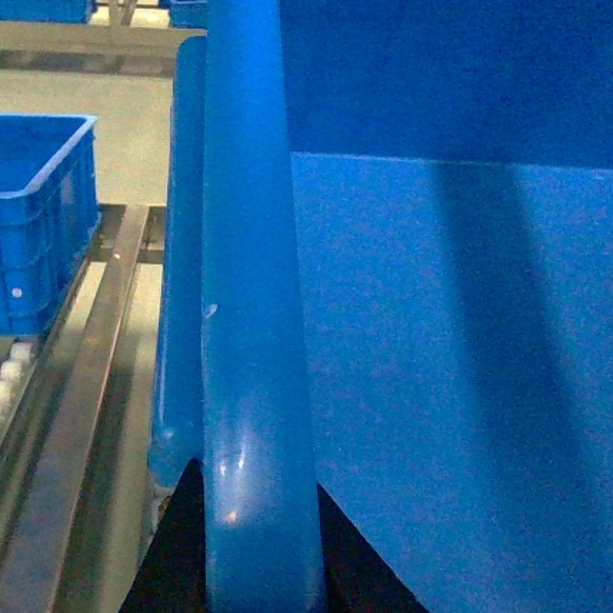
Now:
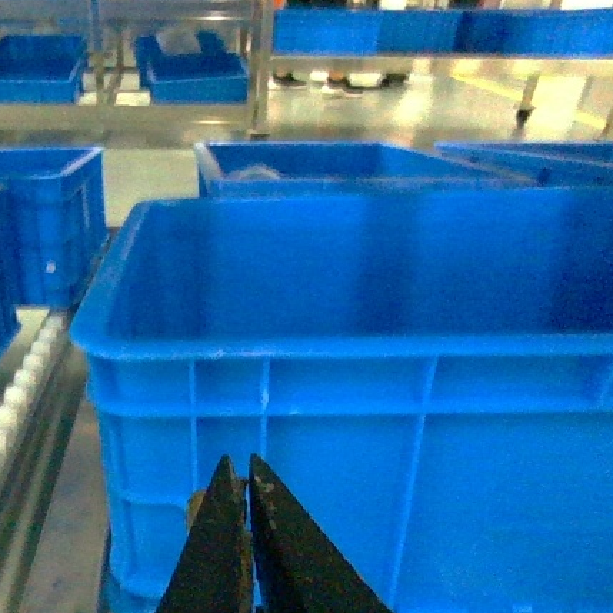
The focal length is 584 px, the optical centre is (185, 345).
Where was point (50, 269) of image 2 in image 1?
[16, 293]
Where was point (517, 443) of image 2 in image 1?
out of view
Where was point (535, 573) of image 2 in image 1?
out of view
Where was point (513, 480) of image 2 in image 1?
out of view
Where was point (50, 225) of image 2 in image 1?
[14, 247]
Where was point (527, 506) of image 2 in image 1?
out of view
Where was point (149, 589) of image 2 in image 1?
out of view
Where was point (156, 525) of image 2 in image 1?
out of view
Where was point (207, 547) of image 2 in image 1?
on the gripper
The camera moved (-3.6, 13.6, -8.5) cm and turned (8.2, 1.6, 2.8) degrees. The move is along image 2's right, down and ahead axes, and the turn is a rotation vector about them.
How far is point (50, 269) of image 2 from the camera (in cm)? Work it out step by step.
Match in image 1: (16, 293)
Lens distortion: small
Corrected for the turn = (16, 293) rotated by (-8.2, -1.6, -2.8) degrees = (-2, 385)
Disparity in y = 385 - 269 = 116 px
Pixels from centre = 385 - 345 = 40 px
Depth = (focal length * move down - pixels from centre * move ahead) / disparity = (584 * 13.6 - 40 * (-8.5)) / 116 = (7942.4 - (-340)) / 116 = 8282.4 / 116 = 71.4 cm
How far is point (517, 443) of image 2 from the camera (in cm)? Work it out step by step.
Match in image 1: out of view, so can't triangulate
Depth by eye ~ 24.0 cm
